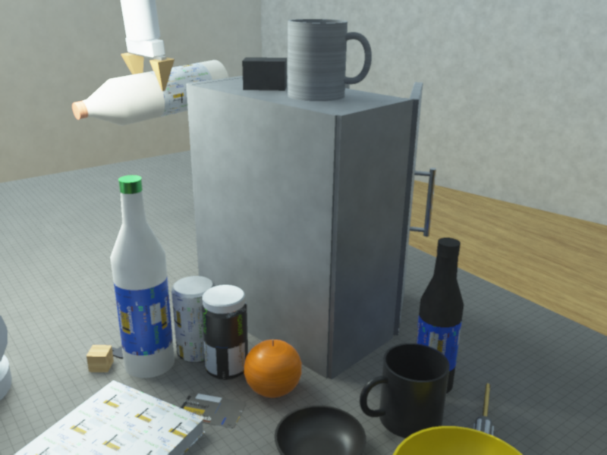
Input: Give me the depth of the can located at (190, 316).
Options: 88.6cm | 59.7cm | 131.7cm
Output: 88.6cm
Input: Estimate how far from the lens the block located at (264, 73) is.
Options: 152.2cm | 29.4cm | 50.8cm | 88.0cm
Output: 88.0cm
Input: Along the viewing direction, how far away is the bottle located at (141, 289)?
Options: 49.0cm | 83.0cm
Output: 83.0cm
Input: What distance separates the spot at (336, 423) from the camera?
Options: 123.0cm | 31.7cm | 78.3cm | 49.8cm
Output: 78.3cm
